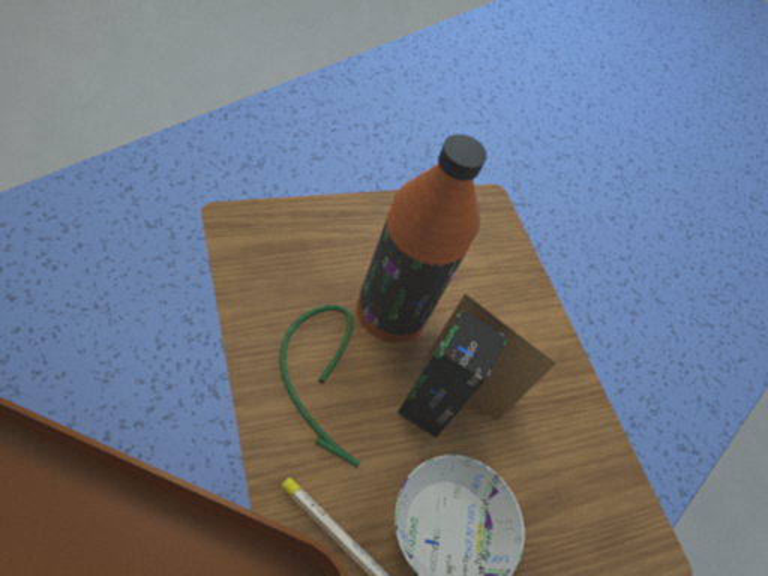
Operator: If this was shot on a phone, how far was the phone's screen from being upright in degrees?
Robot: 54
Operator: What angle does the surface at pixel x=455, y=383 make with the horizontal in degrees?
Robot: 90
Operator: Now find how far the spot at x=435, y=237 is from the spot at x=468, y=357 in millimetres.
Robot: 87
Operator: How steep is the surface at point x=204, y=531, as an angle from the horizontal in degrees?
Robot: 0
